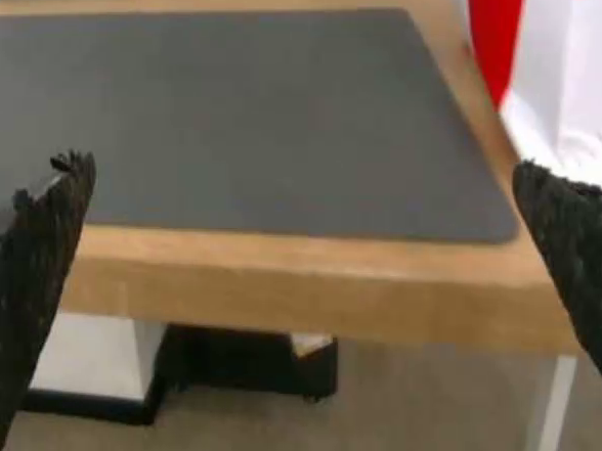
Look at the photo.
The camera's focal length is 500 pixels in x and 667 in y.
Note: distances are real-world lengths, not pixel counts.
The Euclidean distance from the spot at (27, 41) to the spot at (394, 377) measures 41.7 in.
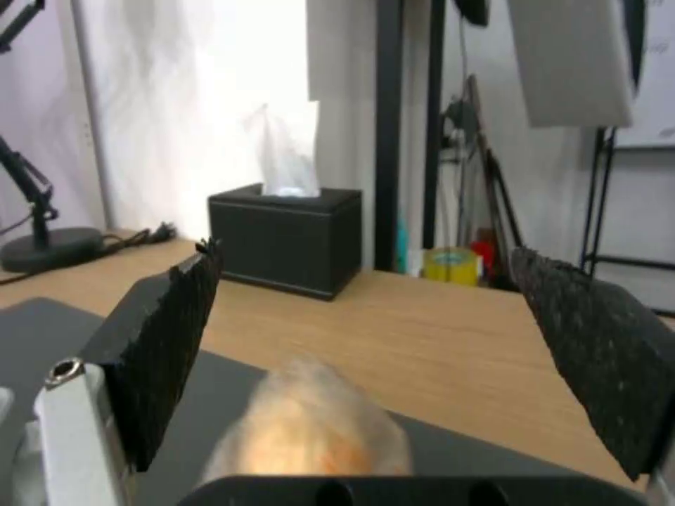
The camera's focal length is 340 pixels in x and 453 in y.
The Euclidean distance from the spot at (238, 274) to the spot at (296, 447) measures 14.0 in.
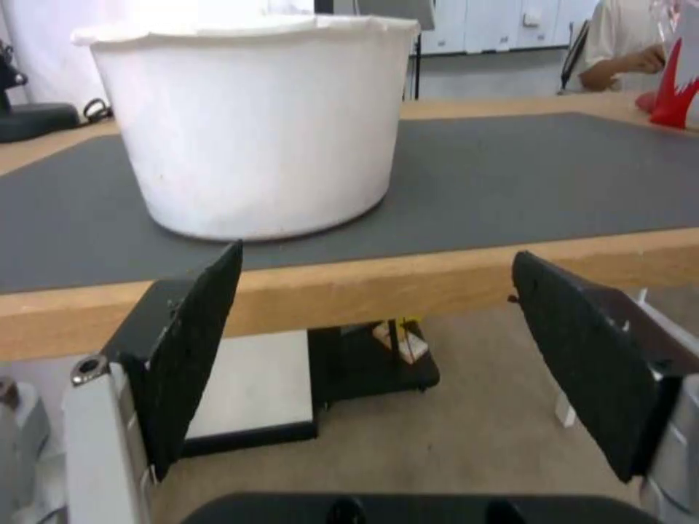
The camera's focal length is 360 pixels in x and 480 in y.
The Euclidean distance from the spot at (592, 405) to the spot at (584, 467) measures 48.2 in.
